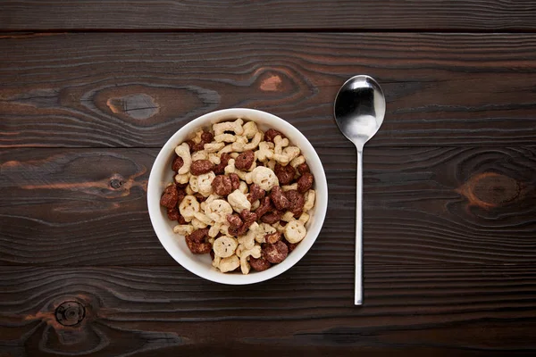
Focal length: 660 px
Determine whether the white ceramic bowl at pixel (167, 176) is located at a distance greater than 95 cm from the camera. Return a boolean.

False

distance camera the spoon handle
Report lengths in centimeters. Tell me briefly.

56 cm.

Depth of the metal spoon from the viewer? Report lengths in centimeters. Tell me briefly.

57 cm or so.

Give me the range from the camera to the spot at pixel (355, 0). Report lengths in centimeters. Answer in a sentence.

It's about 59 cm away.

